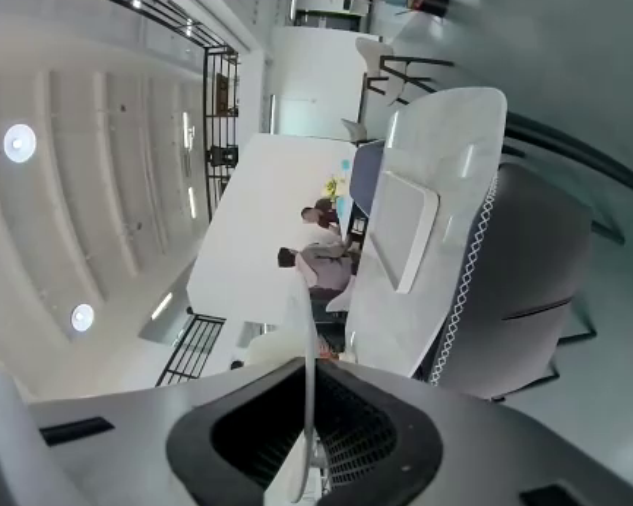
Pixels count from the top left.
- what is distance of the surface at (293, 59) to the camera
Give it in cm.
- 409.2 cm
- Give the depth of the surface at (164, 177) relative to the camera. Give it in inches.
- 230.1 in
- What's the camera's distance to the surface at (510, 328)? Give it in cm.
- 24.4 cm
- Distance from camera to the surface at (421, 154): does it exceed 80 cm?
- no
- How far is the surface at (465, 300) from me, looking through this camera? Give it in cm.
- 21.3 cm
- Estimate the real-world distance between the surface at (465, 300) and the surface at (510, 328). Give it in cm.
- 12.6 cm
